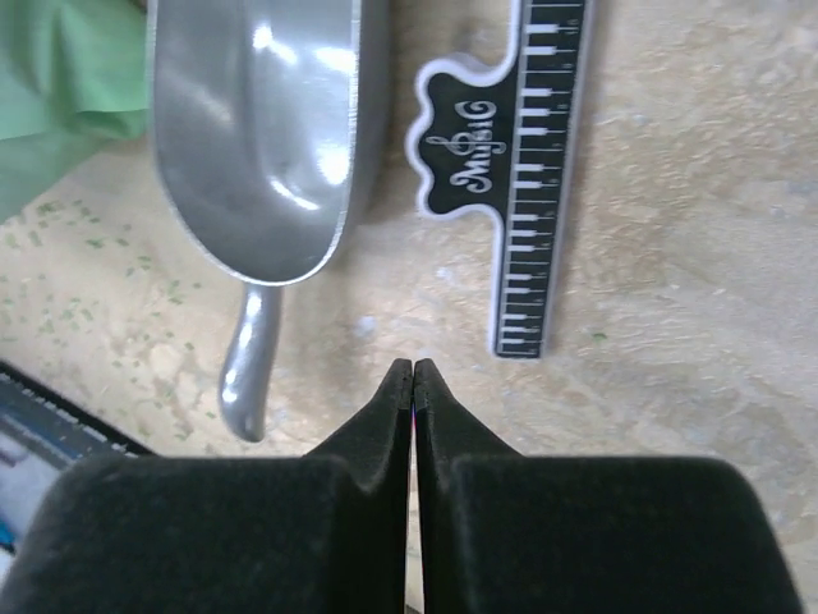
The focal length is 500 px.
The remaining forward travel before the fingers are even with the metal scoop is 0.09 metres.
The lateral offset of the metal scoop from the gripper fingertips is 0.05 metres to the left.
